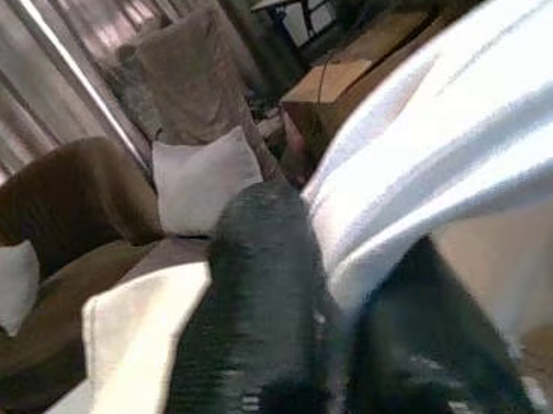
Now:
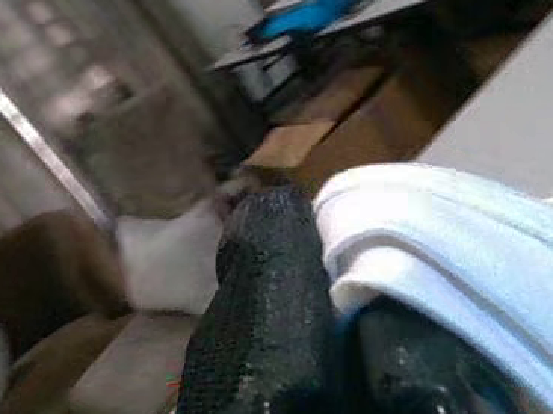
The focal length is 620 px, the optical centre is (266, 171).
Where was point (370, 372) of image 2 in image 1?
on the gripper
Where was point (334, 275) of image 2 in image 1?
on the gripper
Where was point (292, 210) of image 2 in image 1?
on the gripper
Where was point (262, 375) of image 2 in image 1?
on the gripper
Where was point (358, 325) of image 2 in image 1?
on the gripper
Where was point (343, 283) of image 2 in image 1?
on the gripper
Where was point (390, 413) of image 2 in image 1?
on the gripper
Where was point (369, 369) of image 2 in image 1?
on the gripper
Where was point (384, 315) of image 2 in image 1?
on the gripper
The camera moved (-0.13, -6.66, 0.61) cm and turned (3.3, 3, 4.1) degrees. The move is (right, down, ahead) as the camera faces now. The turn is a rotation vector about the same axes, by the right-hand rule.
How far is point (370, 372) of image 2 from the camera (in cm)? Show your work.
In image 1: it moves with the camera, so can't triangulate
Depth: about 6.2 cm
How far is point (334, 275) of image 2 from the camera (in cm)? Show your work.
In image 1: it moves with the camera, so can't triangulate
Depth: about 7.2 cm
